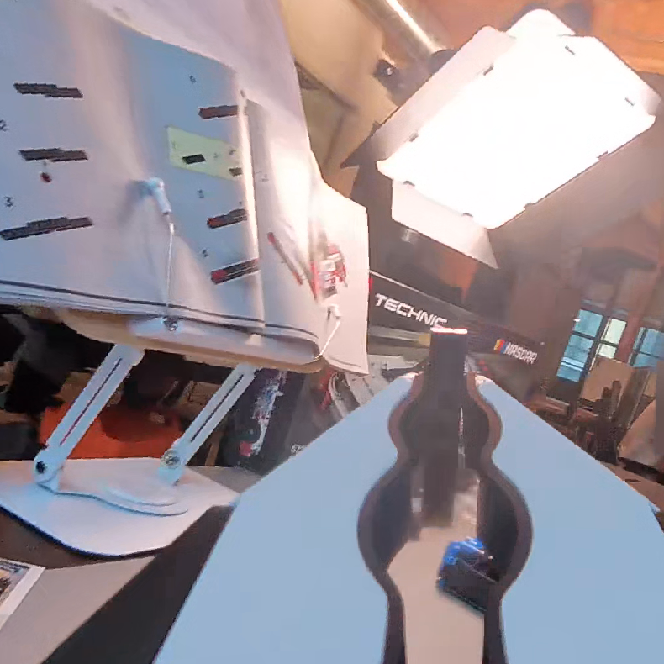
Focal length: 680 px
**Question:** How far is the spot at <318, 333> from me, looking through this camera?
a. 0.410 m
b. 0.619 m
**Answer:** b.

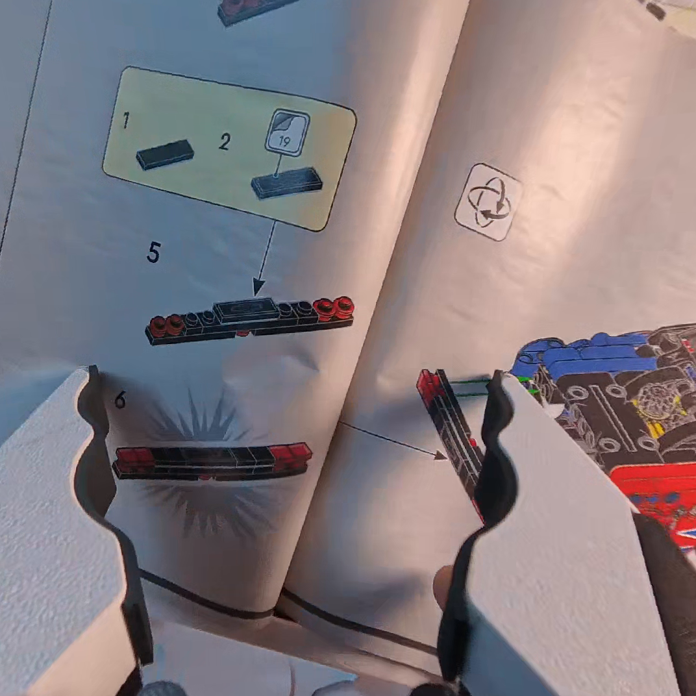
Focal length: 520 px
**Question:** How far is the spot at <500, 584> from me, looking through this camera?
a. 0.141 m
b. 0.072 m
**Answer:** b.

